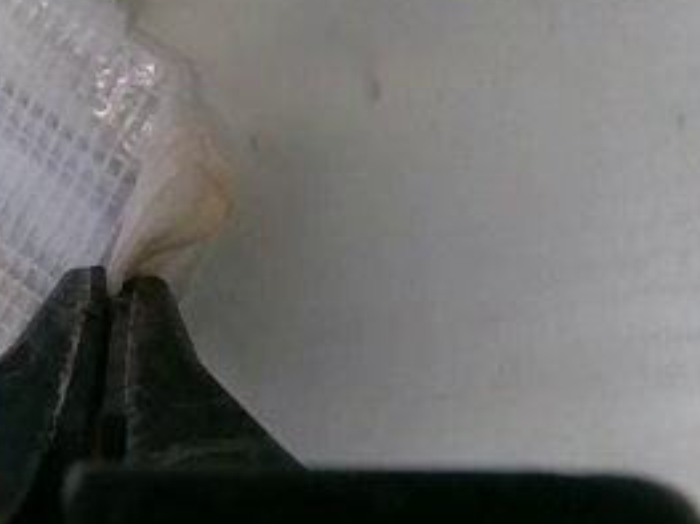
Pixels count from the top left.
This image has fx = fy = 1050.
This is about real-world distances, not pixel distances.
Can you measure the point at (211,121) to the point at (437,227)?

3.2 centimeters

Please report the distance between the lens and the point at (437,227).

13.6 centimeters

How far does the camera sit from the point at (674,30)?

12.3 centimeters

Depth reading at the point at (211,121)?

13.8 centimeters

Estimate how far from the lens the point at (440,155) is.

13.3 centimeters

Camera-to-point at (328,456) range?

14.9 centimeters

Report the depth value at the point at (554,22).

12.6 centimeters

